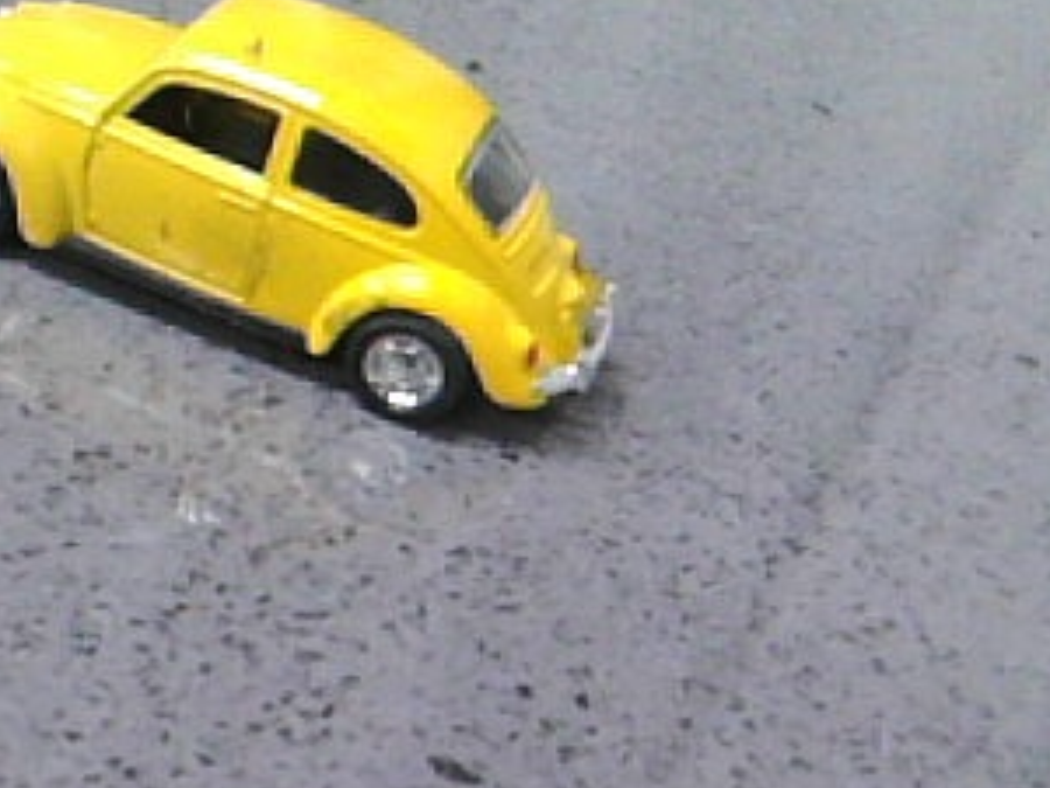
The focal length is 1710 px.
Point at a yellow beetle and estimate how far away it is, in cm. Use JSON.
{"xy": [285, 162], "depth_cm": 23.7}
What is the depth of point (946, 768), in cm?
22.4
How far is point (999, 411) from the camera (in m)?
0.309
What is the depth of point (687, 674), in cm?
22.4
